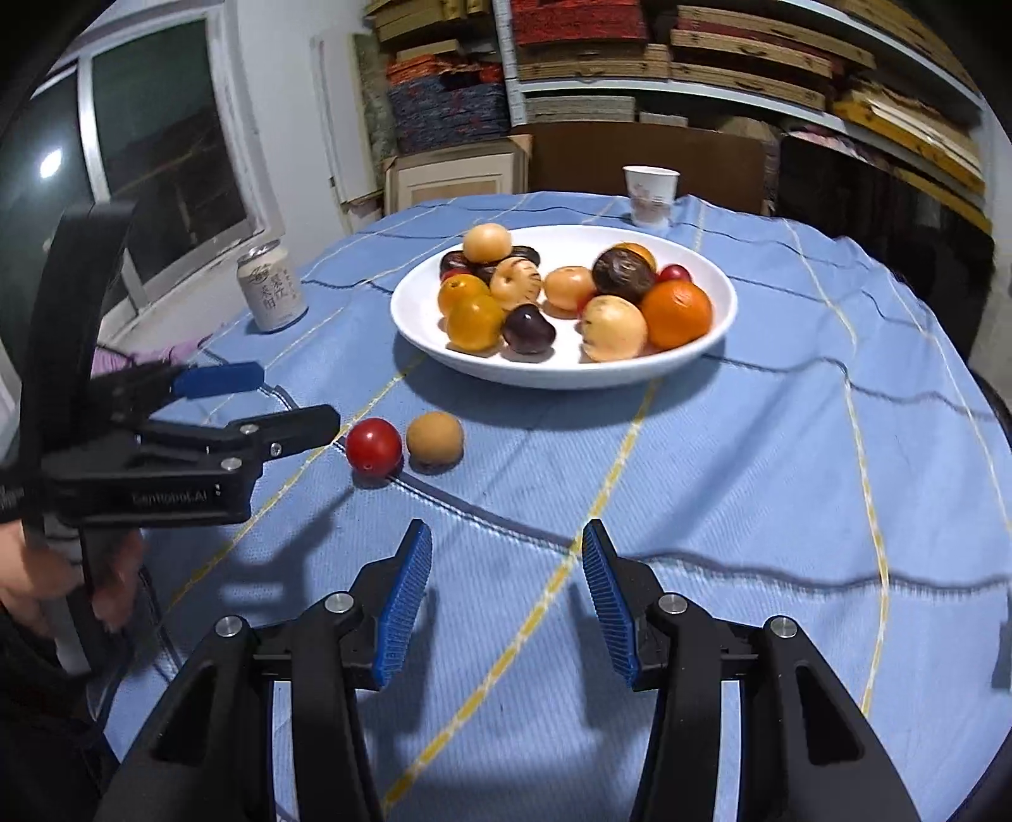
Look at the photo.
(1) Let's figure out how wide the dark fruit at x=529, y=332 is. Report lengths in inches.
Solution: About 1.1 inches.
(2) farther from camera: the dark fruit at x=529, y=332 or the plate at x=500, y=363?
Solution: The dark fruit.
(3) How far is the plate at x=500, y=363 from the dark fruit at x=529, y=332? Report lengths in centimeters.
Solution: About 4.6 centimeters.
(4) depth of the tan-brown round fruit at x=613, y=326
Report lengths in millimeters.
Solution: About 203 millimeters.
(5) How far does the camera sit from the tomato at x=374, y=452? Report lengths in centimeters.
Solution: About 18.4 centimeters.
